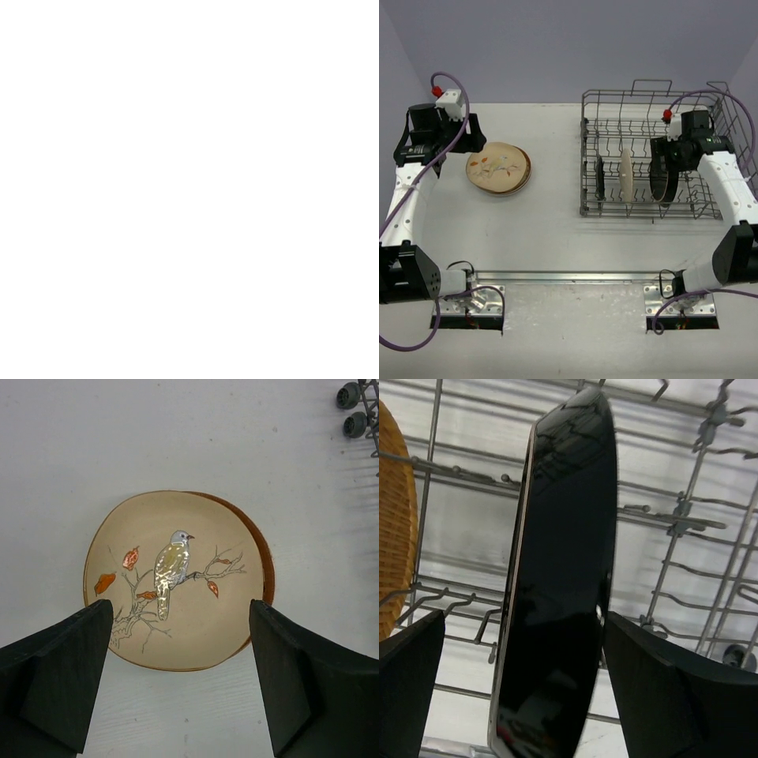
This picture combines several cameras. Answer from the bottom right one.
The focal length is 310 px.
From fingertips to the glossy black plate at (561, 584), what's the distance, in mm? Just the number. 61
